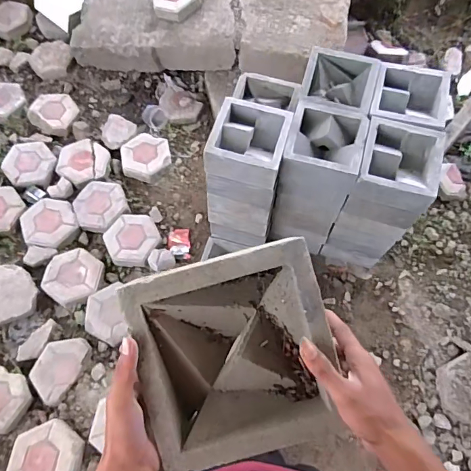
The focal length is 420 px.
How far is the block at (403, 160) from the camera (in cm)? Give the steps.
Edges: (407, 123), (389, 207)
Real size ~ 23.6 cm
Size in the image = sqrt((407 - 389)**2 + (207 - 123)**2) = 86 px
Distance = focal length * real size / size in the image = 420 * 23.6 / 86 = 115.3 cm
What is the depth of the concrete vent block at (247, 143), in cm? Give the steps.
Edges: (256, 103), (237, 181)
Real size ~ 22.4 cm
Size in the image = sqrt((256 - 237)**2 + (181 - 103)**2) = 80 px
Distance = focal length * real size / size in the image = 420 * 22.4 / 80 = 117.6 cm
